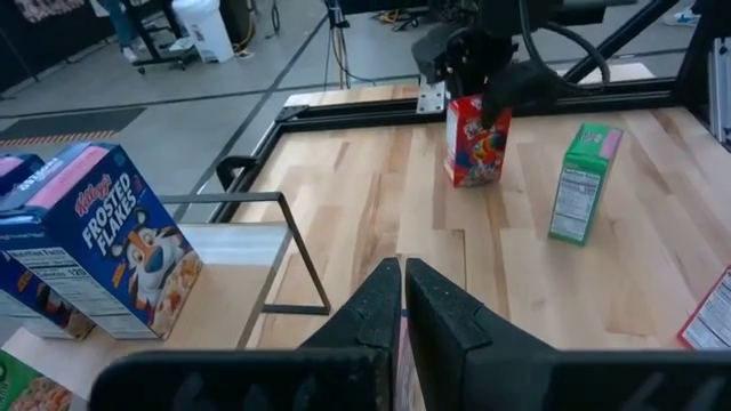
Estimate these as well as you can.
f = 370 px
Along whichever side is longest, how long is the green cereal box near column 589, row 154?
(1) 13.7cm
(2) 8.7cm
(1)
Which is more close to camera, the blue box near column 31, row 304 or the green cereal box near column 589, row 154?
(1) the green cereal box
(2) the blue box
(2)
